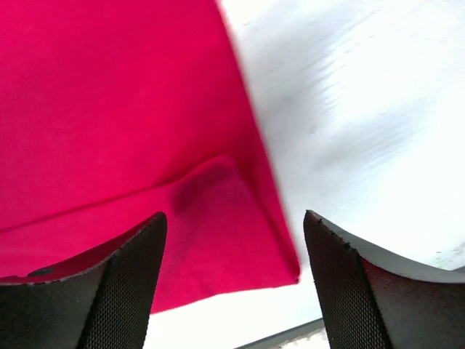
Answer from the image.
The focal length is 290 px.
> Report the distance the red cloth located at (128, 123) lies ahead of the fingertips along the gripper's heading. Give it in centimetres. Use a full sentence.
Counting only the direction the gripper points, the red cloth located at (128, 123) is ahead of the jaw tips by 4.7 centimetres.
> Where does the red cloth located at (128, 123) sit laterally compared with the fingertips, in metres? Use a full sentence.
The horizontal offset in the image from the tool tip to the red cloth located at (128, 123) is 0.062 metres to the left.
